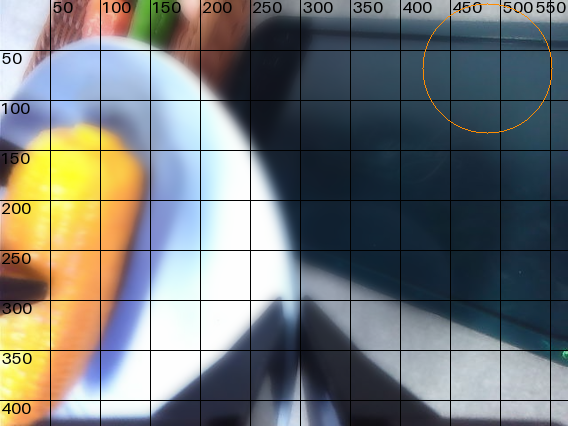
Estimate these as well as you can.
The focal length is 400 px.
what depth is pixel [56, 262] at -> 14.7 centimetres
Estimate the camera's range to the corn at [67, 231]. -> 14.5 centimetres
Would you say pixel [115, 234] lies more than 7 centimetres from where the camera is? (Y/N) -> Y
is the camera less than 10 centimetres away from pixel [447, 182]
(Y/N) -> N
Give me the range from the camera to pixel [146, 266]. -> 16.6 centimetres
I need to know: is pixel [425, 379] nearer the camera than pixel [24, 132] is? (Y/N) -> N
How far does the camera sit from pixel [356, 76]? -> 26.0 centimetres
